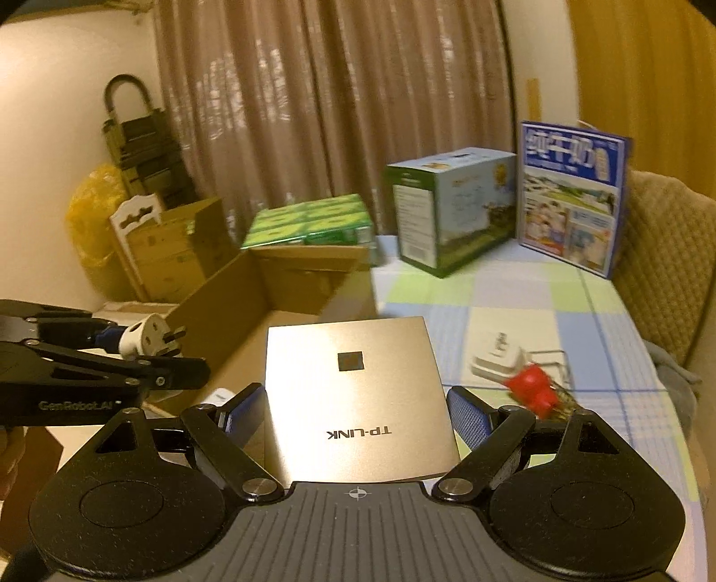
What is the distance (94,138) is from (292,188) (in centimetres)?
119.4

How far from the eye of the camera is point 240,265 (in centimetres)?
51.8

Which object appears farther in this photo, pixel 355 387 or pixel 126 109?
pixel 126 109

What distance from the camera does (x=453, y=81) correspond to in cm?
114.3

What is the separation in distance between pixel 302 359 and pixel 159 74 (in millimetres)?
2306

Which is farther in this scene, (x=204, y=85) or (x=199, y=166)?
(x=199, y=166)

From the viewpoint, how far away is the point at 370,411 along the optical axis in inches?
5.25

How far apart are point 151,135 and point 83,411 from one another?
2098 millimetres

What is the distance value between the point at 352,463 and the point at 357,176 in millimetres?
1582

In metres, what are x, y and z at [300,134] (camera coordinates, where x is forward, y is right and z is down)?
(1.498, -0.286, -0.875)

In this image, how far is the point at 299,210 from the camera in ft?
2.547

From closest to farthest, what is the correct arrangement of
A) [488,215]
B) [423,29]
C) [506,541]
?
[506,541] < [488,215] < [423,29]

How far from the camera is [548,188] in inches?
22.05

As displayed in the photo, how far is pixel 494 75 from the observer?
3.617 ft

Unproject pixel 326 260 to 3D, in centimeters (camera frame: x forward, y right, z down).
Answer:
(49.7, -4.8, -7.2)

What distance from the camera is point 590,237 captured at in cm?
52.6

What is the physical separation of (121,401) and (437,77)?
155.1 cm

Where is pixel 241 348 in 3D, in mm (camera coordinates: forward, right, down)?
(523, -190, 64)

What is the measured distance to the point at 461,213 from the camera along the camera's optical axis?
0.577m

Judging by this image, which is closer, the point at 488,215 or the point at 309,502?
the point at 309,502

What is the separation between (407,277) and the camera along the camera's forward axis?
2.097 feet

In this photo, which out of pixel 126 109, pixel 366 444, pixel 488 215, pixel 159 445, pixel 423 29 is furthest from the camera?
pixel 126 109

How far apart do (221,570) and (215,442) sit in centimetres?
4.1
